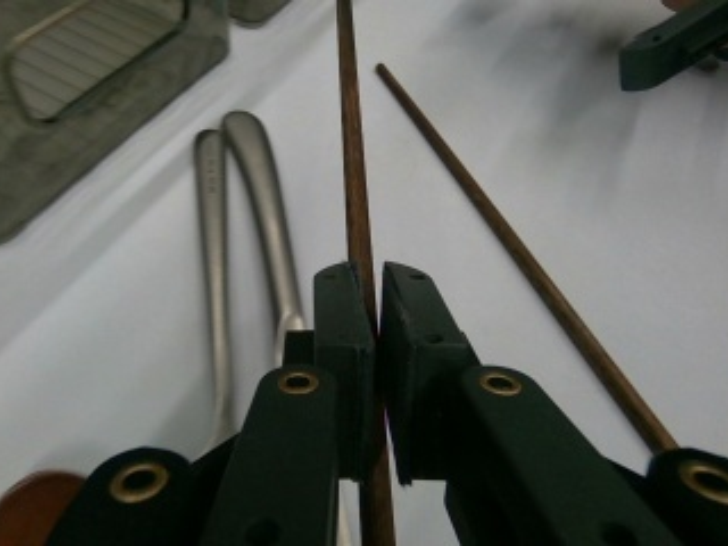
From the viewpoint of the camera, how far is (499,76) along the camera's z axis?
27.3 centimetres

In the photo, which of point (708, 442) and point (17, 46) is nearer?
point (17, 46)

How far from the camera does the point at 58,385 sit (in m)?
0.150

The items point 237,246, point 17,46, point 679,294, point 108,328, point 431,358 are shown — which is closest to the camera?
point 431,358

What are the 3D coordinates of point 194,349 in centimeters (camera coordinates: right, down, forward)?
(-5.8, 2.6, 16.4)

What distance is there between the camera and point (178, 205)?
0.635 ft

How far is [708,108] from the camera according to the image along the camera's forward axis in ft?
0.943

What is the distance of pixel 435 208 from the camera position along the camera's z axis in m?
0.216

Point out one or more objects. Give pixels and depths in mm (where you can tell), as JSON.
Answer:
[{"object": "thin brown chopstick", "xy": [351, 171]}, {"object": "cutlery", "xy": [214, 214], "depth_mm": 189}]

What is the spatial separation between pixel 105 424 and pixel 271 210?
0.096m

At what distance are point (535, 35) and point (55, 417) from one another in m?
0.311

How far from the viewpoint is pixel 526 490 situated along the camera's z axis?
0.175 feet

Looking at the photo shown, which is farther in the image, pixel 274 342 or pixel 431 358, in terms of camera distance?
pixel 274 342

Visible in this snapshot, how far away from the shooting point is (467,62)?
10.85 inches

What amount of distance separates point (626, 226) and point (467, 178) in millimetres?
74

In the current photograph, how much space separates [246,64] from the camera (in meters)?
0.246

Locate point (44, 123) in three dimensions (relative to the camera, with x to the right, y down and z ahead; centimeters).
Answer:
(-10.9, -5.1, 15.9)

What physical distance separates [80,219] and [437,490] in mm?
161
